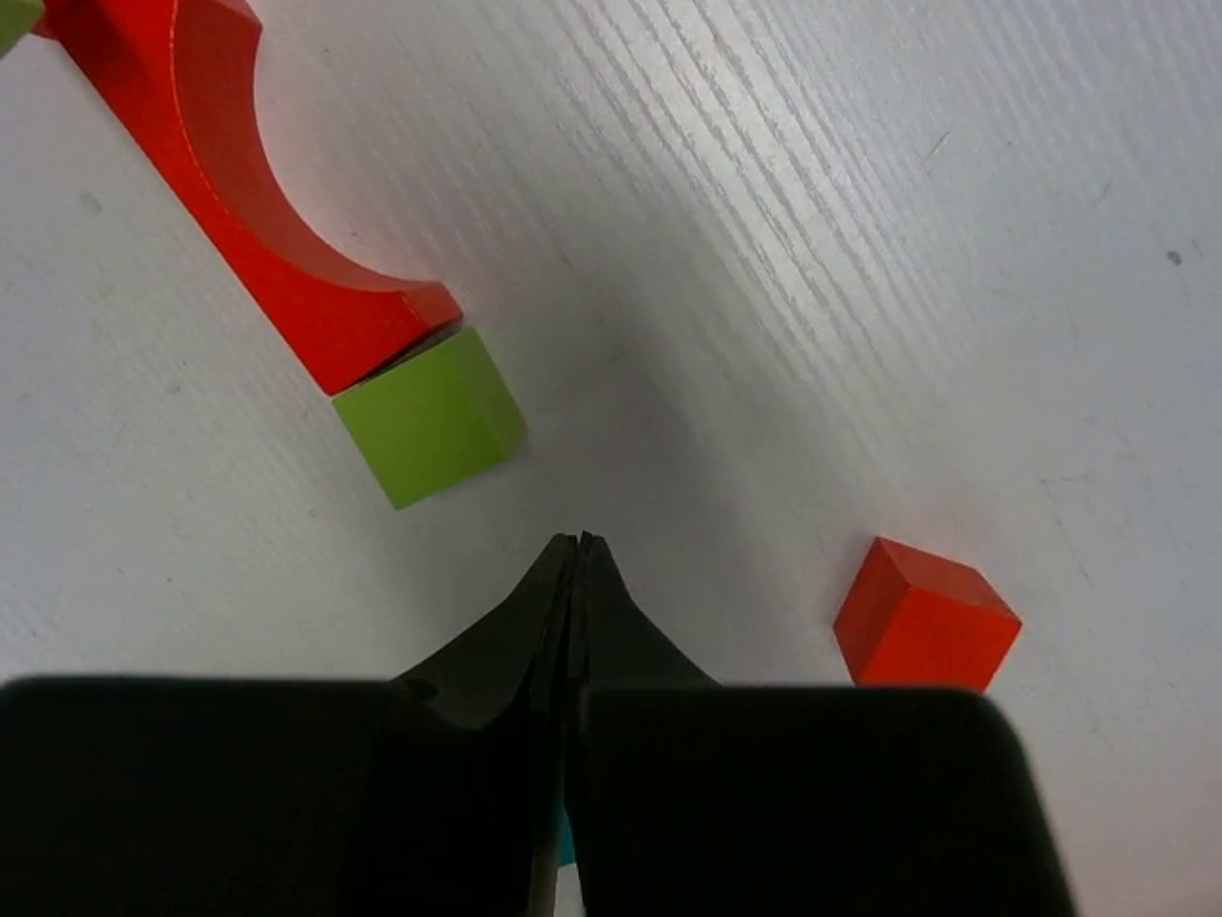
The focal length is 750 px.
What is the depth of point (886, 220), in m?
0.148
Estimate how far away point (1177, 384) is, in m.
0.154
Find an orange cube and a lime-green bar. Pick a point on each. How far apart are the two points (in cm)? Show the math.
Orange cube: pixel (923, 619), depth ≈ 14.8 cm
Lime-green bar: pixel (430, 421), depth ≈ 14.2 cm
Offset across the image ≈ 10.4 cm
Depth offset = 14.8 - 14.2 = 0.6 cm
Total distance = sqrt(offset across the image^2 + depth offset^2) = sqrt(10.4^2 + 0.6^2) = 10.4 cm
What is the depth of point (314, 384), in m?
0.167
